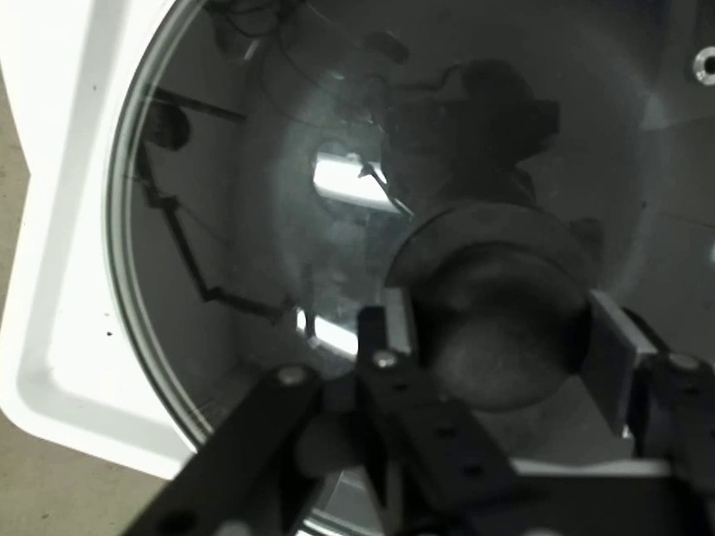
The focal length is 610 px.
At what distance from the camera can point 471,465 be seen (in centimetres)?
8.9

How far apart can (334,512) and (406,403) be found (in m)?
0.104

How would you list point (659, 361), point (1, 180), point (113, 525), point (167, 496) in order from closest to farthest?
point (167, 496) < point (659, 361) < point (1, 180) < point (113, 525)

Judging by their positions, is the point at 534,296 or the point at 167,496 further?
the point at 534,296

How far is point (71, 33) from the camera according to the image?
0.953 feet

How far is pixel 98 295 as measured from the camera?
344 mm

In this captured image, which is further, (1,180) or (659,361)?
(1,180)

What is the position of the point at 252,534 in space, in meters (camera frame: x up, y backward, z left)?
(-0.038, -0.089, 0.015)

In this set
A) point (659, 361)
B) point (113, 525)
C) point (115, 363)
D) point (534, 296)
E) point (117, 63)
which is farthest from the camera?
point (113, 525)

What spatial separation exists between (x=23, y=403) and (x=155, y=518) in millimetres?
319

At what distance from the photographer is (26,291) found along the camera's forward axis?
328mm

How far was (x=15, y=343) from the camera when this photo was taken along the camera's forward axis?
1.126ft

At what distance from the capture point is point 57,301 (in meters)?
0.343

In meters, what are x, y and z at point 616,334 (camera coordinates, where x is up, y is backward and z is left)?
(-0.015, -0.140, -0.060)

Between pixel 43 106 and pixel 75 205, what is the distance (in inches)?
2.02

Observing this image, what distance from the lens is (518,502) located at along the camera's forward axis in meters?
0.081

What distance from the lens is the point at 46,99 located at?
31.2 cm

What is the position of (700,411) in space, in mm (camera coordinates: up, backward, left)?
(-25, -102, -59)

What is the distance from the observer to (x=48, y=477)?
1.452 m

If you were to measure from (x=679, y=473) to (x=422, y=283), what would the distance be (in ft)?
0.266

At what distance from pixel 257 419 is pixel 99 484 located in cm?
153.5

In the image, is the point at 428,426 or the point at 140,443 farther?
the point at 140,443

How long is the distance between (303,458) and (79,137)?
0.253 metres
